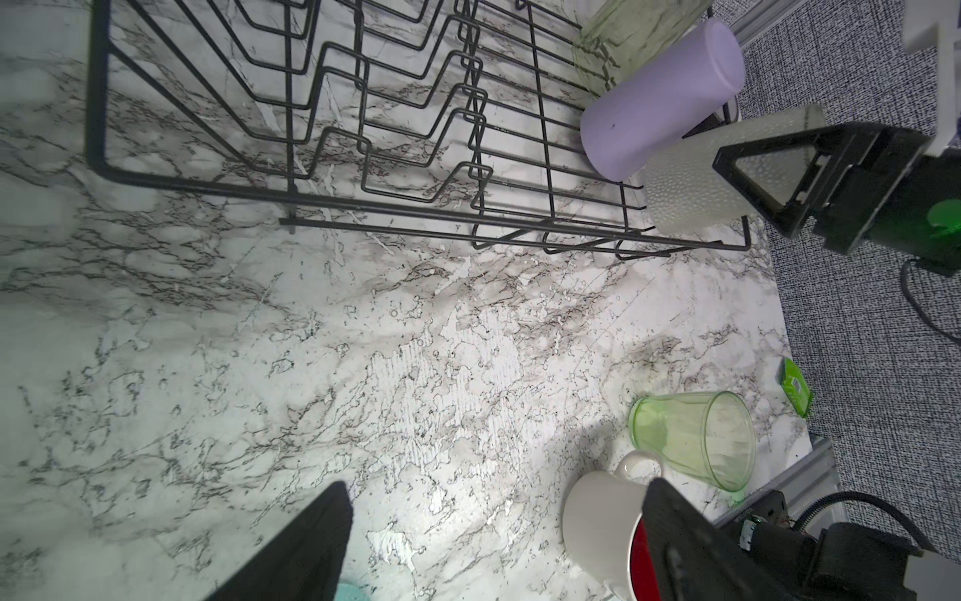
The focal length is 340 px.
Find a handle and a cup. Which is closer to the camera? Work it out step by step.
Handle: at (635, 456), depth ≈ 32.8 cm
Cup: at (695, 428), depth ≈ 29.7 cm
Compare the depths: 29.7 < 32.8
Closer: cup
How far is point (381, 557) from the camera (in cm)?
23.9
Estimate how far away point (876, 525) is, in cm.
54.1
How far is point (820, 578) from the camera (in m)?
0.337
